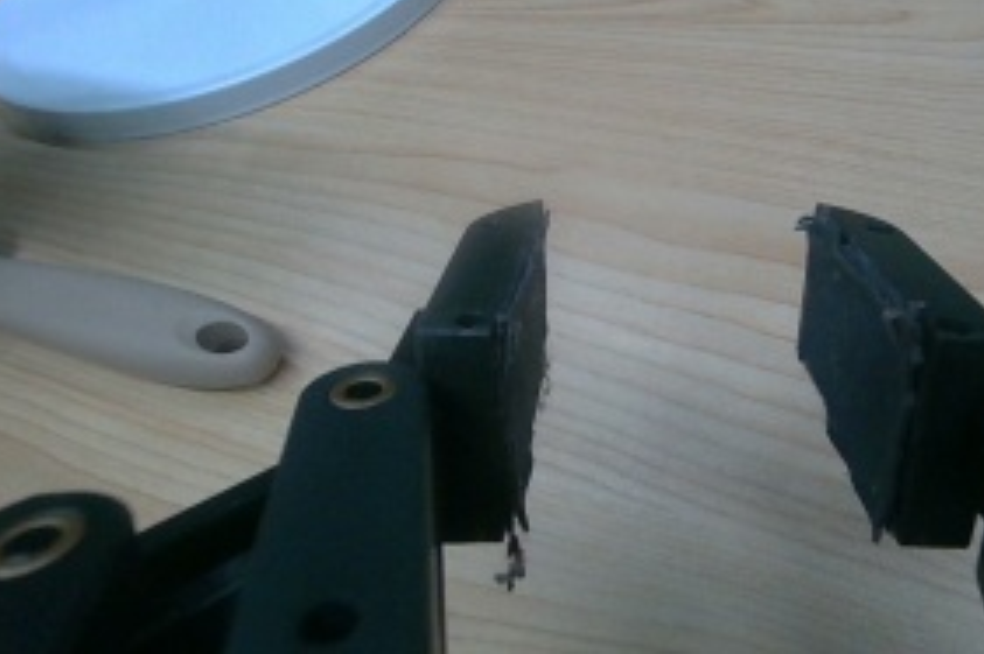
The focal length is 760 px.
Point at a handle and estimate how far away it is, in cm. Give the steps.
Pixel: (124, 323)
Opposite edges: (60, 349), (79, 271)
Size in the image = sqrt((79 - 60)^2 + (349 - 271)^2) = 80 px
Physical size ≈ 2.0 cm
Distance = focal length * physical size / size in the image = 760 * 2.0 / 80 = 19.0 cm
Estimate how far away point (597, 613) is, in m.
0.141
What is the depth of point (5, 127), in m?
0.285
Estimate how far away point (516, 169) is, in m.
0.226
